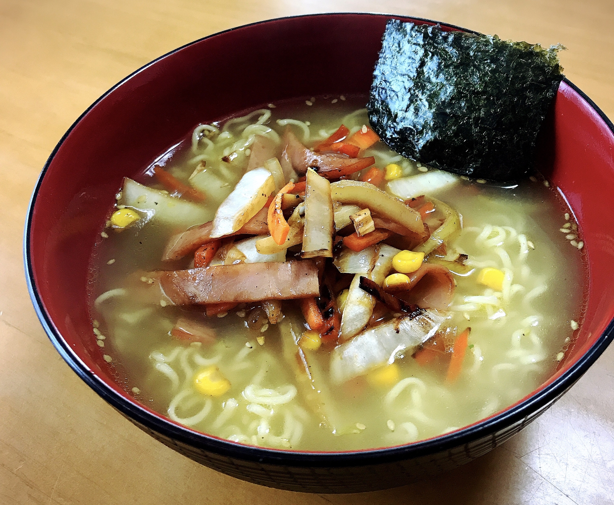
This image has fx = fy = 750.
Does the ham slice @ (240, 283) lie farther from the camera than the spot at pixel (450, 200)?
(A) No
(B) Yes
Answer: A
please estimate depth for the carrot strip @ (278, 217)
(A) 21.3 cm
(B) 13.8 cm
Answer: A
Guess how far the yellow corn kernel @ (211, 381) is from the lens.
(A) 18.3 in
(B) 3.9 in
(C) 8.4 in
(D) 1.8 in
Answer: C
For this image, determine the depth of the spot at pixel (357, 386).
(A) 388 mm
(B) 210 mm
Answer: B
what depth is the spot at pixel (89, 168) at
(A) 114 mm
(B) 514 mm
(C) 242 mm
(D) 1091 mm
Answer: C
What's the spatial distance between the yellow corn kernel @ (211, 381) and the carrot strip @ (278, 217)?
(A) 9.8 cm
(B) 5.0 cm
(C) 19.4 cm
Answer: B
